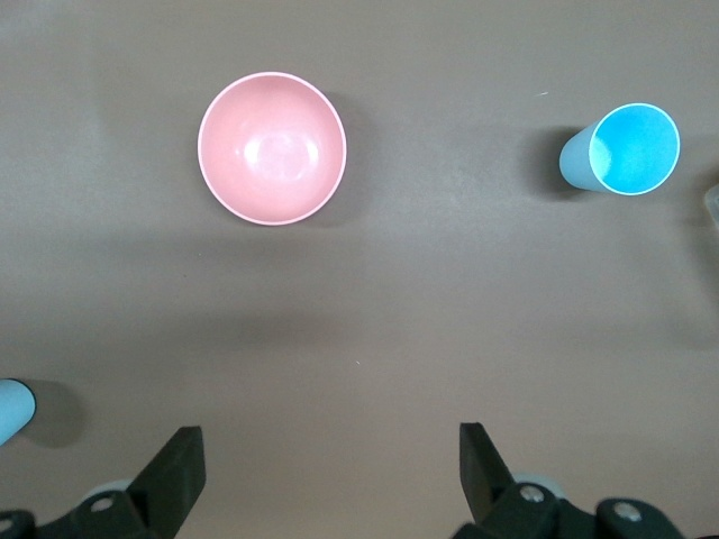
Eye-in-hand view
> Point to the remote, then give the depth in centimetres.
I can't see the remote here.
> Camera distance of the pink bowl, in centimetres?
43.1 centimeters.
> Please compute the straight-line distance between the spot at column 661, row 155 and the spot at column 196, row 372. [centimetres]
50.2 centimeters.
> How much distance separates the camera from the spot at column 366, row 380, in centimetres?
47.5 centimeters.
